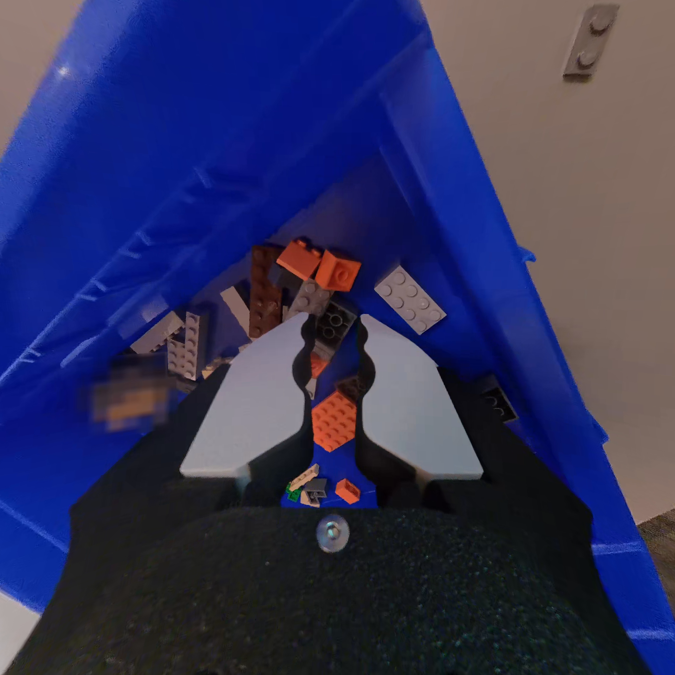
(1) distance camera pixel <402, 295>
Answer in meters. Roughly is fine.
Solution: 0.13 m.
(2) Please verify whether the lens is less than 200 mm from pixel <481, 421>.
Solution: Yes.
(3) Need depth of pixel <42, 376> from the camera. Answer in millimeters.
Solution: 134 mm.
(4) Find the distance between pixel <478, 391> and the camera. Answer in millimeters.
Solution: 144 mm.
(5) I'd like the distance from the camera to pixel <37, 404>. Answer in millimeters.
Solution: 180 mm.
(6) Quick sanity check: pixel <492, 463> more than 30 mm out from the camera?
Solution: Yes.
